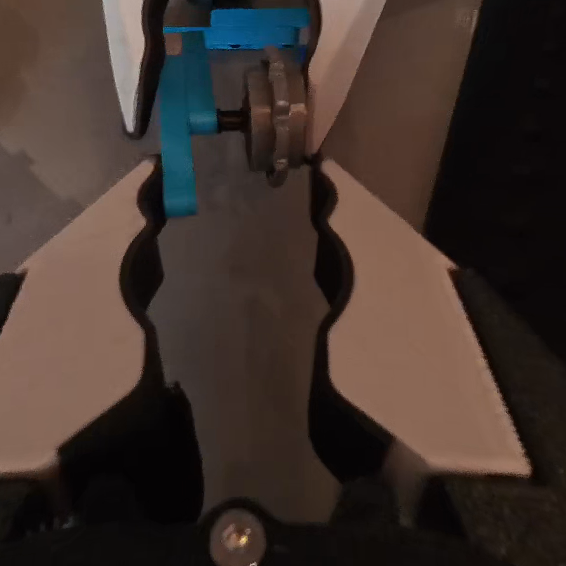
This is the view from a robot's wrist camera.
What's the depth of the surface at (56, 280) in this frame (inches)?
3.5 in
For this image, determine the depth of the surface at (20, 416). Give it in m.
0.068 m
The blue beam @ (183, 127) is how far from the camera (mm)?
131 mm
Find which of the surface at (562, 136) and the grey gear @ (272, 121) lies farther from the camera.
The surface at (562, 136)
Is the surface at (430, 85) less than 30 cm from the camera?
Yes
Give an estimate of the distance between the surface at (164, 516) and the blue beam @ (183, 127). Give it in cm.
11.4 cm
